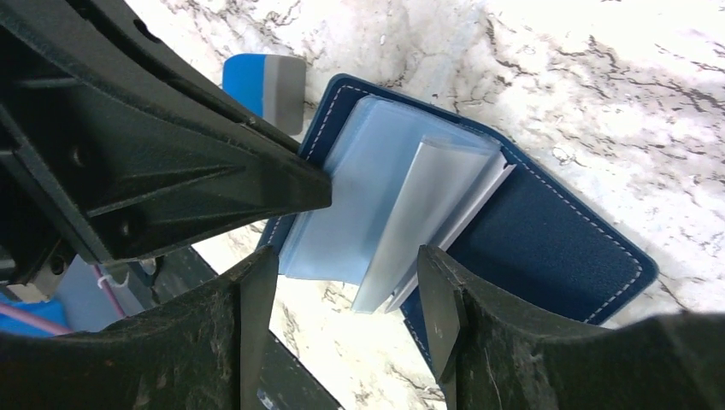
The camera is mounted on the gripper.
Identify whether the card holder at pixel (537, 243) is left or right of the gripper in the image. Right.
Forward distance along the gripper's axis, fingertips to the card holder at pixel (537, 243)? 0.5 centimeters.
